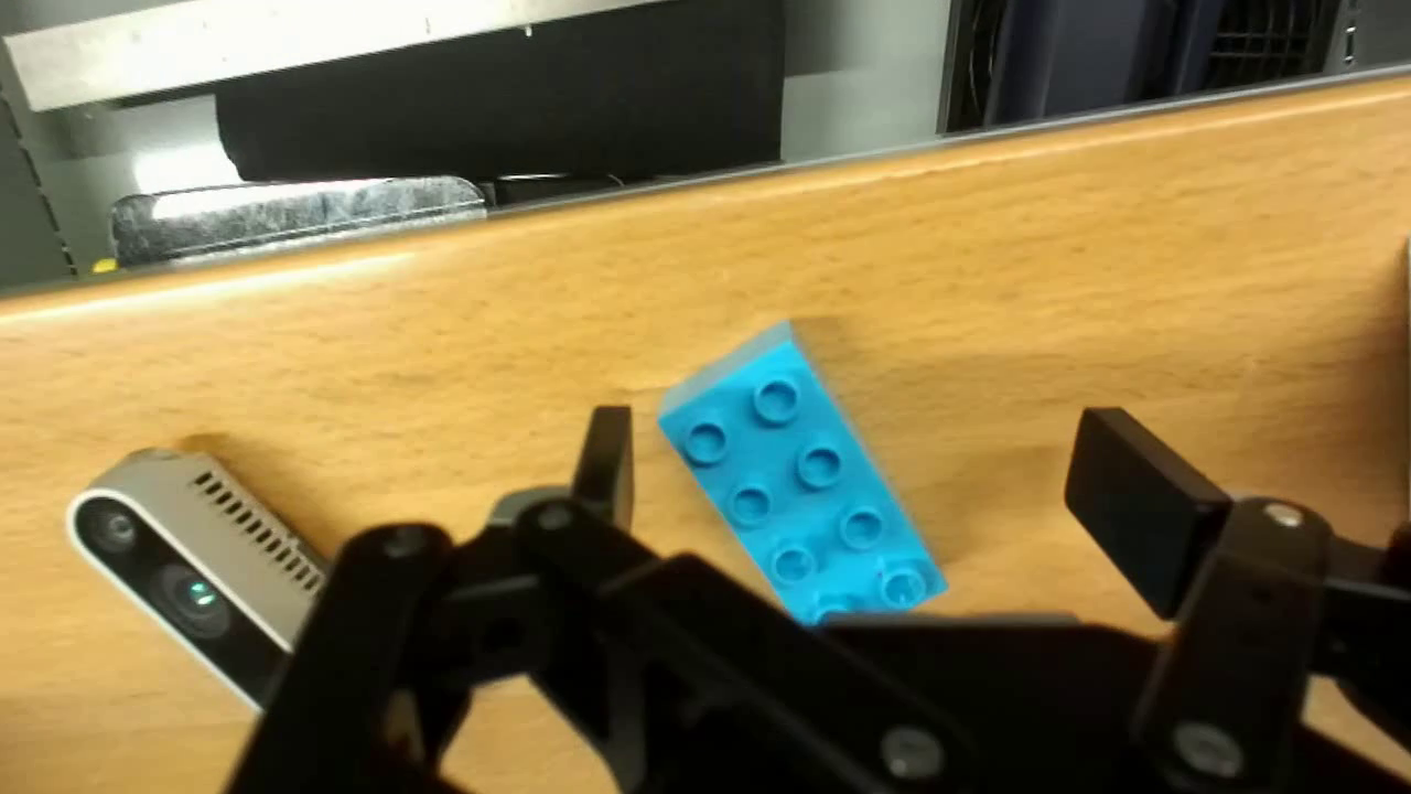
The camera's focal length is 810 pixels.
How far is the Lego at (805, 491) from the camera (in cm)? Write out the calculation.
Real size ~ 3.4 cm
Endpoints: (736, 535), (866, 453)
Apparent size = sqrt((866 - 736)**2 + (535 - 453)**2) = 154 px
Distance = focal length * real size / apparent size = 810 * 3.4 / 154 = 17.9 cm
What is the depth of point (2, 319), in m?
0.19
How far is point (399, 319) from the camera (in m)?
0.18
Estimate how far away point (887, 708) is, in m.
0.07
